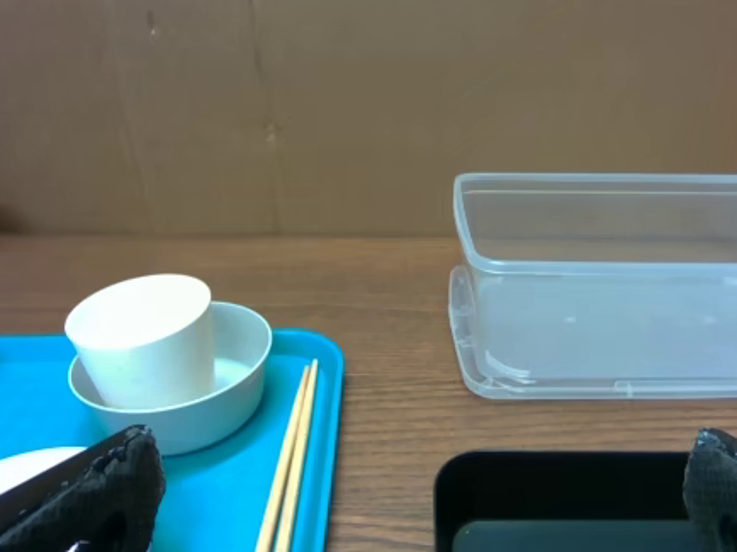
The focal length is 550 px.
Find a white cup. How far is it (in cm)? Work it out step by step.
Position in the image: (138, 326)
Edges: (134, 278), (145, 408)
Apparent size = sqrt((145 - 134)**2 + (408 - 278)**2) = 130 px
True size ~ 8.0 cm
Depth = focal length * true size / apparent size = 550 * 8.0 / 130 = 33.8 cm
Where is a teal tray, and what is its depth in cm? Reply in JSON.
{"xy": [16, 415], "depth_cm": 36.4}
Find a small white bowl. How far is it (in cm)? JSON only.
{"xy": [197, 423], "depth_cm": 32.2}
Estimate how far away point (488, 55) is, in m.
0.554
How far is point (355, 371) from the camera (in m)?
0.414
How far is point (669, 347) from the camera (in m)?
0.379
